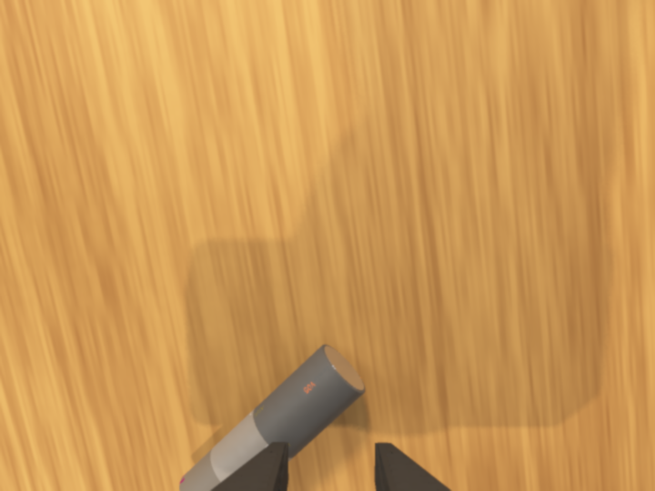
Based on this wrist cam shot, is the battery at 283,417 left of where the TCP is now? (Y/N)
Y
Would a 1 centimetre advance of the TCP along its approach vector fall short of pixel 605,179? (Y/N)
Y
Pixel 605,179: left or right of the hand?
right
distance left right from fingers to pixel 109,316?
left by 7.8 centimetres
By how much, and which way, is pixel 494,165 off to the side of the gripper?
right by 5.4 centimetres
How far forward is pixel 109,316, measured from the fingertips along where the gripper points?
2.2 centimetres
